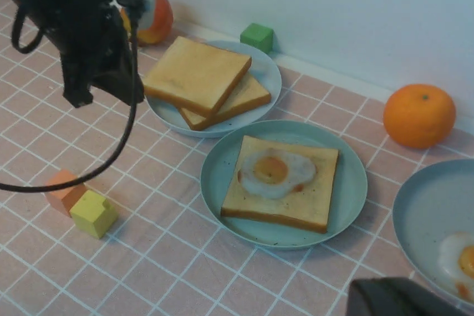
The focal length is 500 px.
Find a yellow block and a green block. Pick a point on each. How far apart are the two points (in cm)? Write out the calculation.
Yellow block: pixel (93, 213), depth ≈ 55.5 cm
Green block: pixel (256, 36), depth ≈ 72.6 cm
Difference in the image plane ≈ 32.3 cm
Depth difference = 72.6 - 55.5 = 17.1 cm
Straight-line distance = √(difference in the image plane² + depth difference²) = √(32.3² + 17.1²) = 36.5 cm
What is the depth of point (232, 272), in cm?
53.3
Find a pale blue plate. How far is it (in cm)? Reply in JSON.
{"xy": [268, 69], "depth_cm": 70.9}
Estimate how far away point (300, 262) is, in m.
0.531
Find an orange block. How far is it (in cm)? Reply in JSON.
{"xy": [59, 199], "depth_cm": 57.5}
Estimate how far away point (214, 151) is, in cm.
61.7
